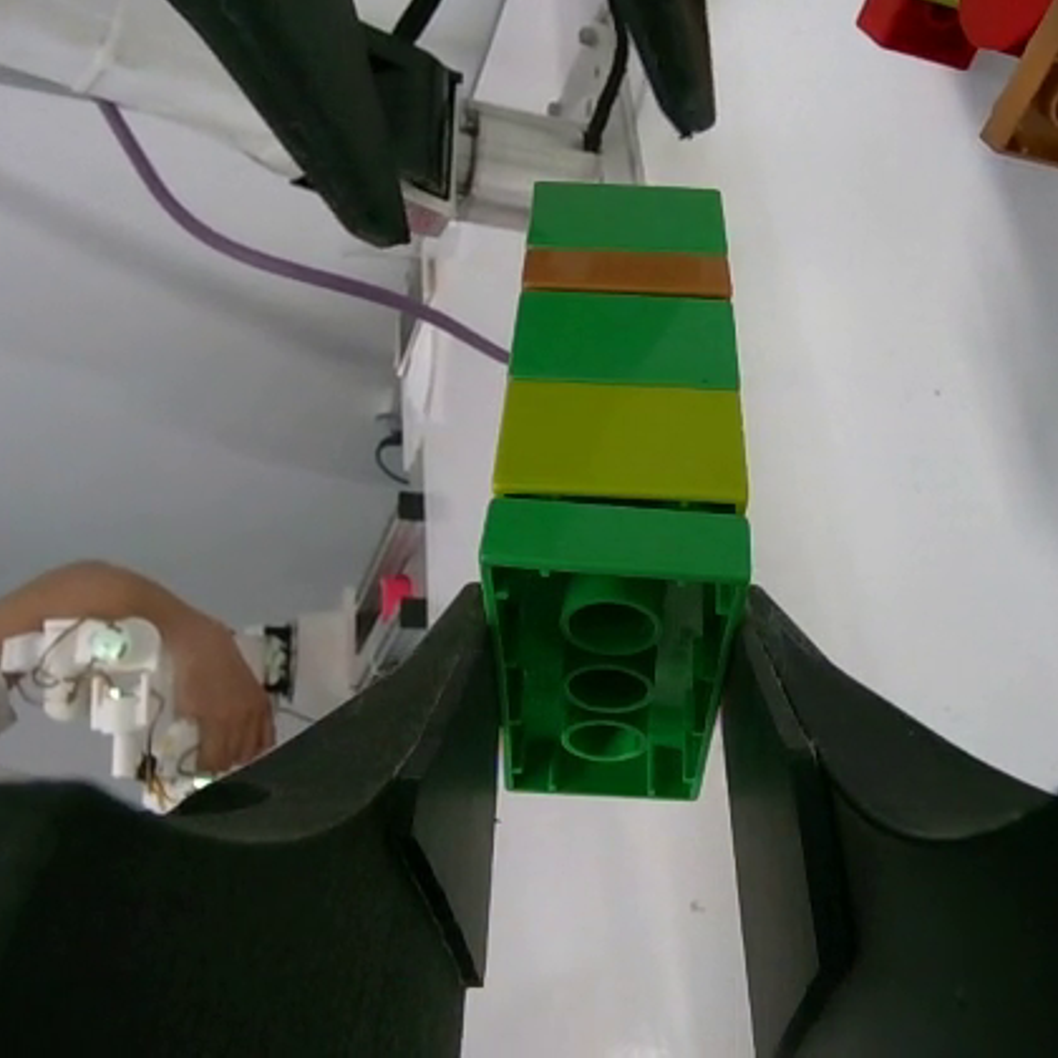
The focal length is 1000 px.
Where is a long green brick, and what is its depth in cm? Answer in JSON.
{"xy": [573, 215], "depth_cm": 15.8}
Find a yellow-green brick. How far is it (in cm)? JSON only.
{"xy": [578, 442], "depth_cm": 12.4}
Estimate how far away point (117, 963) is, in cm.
4.0
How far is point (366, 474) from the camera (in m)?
1.565
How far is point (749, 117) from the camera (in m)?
0.419
